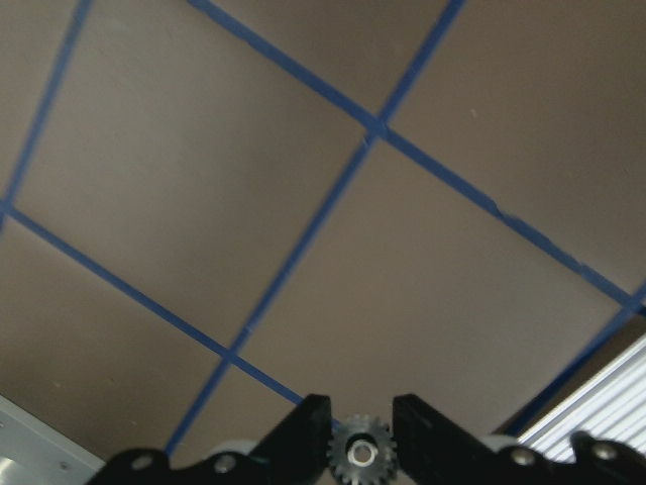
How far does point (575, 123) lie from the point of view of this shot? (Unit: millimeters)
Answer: 335 millimeters.
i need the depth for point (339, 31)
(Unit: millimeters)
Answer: 341 millimeters.
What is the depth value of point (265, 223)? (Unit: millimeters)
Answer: 389 millimeters.
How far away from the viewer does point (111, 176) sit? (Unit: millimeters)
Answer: 397 millimeters.
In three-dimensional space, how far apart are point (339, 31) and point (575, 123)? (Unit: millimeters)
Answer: 183 millimeters.
